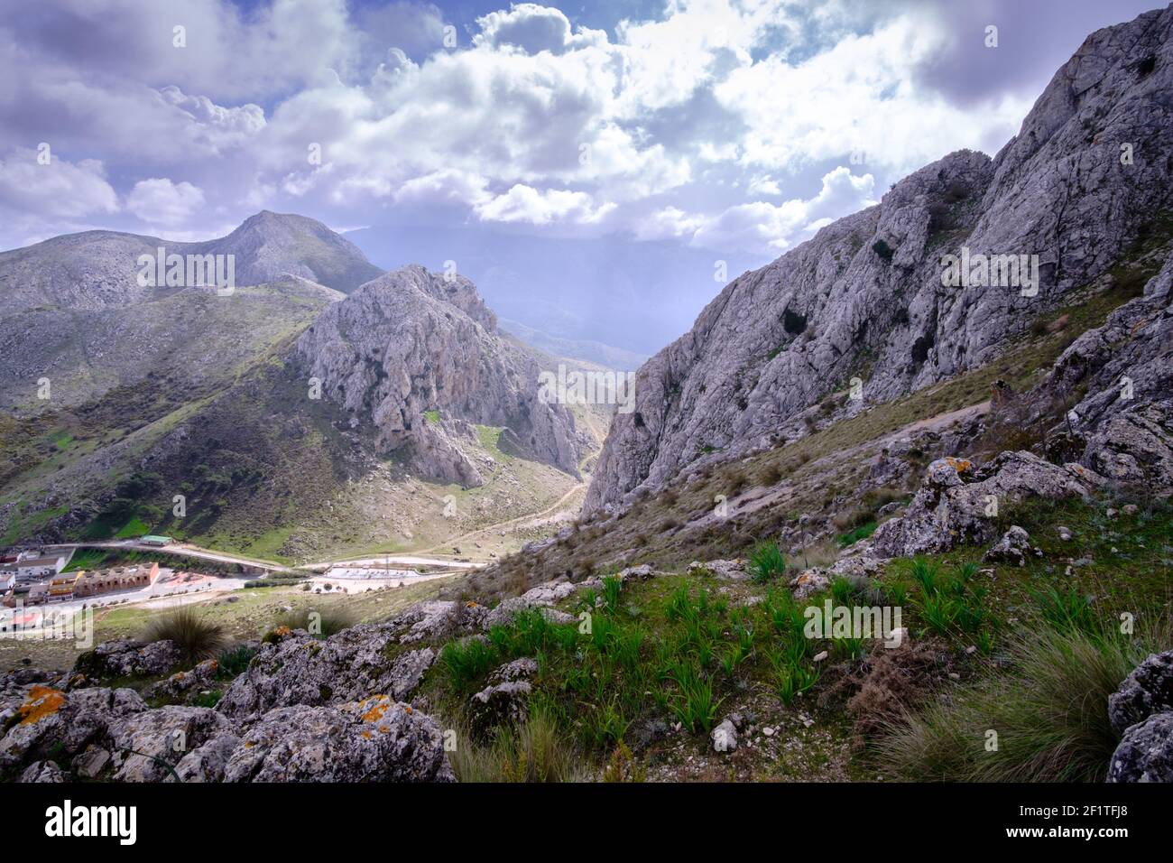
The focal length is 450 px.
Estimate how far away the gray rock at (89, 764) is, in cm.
397.0
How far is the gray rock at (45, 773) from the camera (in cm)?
368.9
